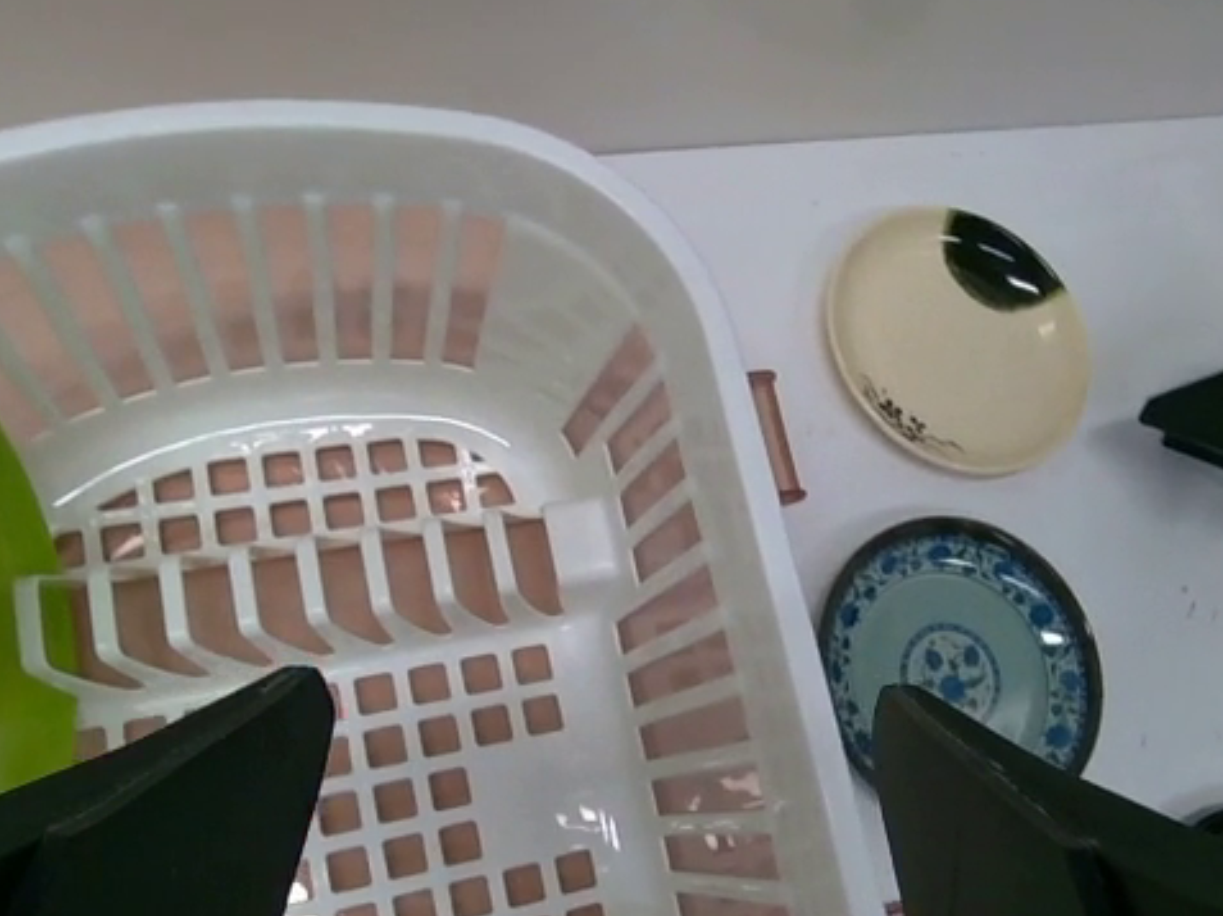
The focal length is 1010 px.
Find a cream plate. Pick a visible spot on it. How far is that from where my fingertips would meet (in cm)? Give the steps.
Where the fingertips would meet: at (594, 696), depth ≈ 14.9 cm
Cream plate: at (957, 337), depth ≈ 53.7 cm
Ahead = object depth - fingertip depth = 53.7 - 14.9 = 38.8 cm
Right of the fingertips ≈ 17.8 cm
Down from the fingertips ≈ -14.8 cm
Total distance = sqrt(ahead^2 + right^2 + down^2) = sqrt(38.8^2 + 17.8^2 + (-14.8)^2) = 45.2 cm
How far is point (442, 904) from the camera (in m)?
0.394
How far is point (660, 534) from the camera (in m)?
0.363
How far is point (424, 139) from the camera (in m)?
0.306
